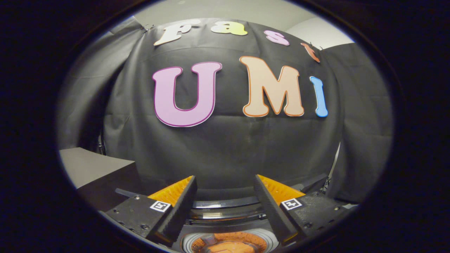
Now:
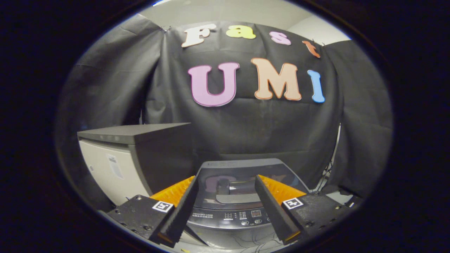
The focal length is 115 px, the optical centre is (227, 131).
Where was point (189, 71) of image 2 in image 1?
[154, 76]
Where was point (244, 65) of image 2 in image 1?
[229, 66]
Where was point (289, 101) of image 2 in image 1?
[289, 118]
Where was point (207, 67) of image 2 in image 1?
[177, 69]
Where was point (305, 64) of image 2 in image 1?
[306, 68]
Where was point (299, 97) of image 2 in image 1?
[301, 112]
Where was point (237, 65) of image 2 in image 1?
[219, 66]
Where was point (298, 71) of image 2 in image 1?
[300, 77]
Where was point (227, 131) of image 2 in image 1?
[202, 162]
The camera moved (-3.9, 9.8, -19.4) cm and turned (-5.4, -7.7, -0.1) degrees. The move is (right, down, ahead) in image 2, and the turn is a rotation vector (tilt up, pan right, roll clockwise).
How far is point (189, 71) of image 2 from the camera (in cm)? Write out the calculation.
In image 1: (154, 76)
Lens distortion: too large to triangulate
Estimated depth ≈ 58.5 cm
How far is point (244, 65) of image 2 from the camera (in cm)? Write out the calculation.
In image 1: (229, 66)
Lens distortion: too large to triangulate
Estimated depth ≈ 56.3 cm
